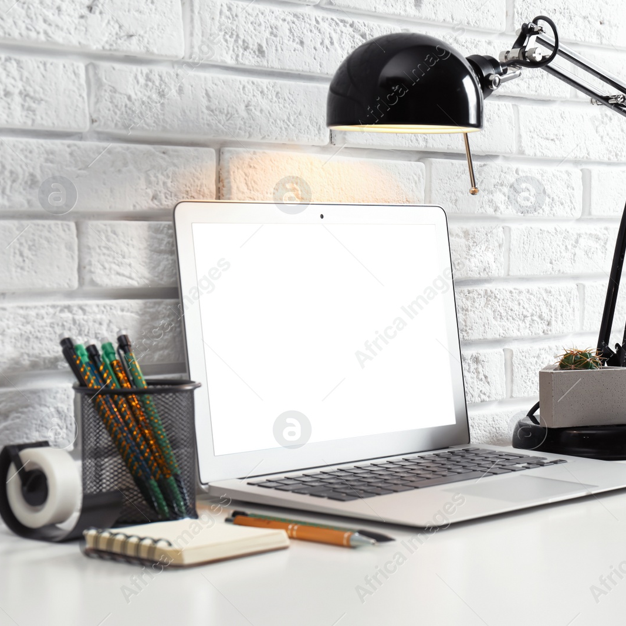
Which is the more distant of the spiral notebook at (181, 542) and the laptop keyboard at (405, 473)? The farther one is the laptop keyboard.
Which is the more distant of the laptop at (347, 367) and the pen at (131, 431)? The farther one is the laptop.
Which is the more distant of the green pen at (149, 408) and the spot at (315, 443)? The farther one is the spot at (315, 443).
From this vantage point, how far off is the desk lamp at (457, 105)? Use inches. I'd estimate 42.6 in.
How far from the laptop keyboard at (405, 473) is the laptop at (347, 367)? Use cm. Estimated: 12.3 cm.
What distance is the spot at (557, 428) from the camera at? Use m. 1.169 m, roughly.
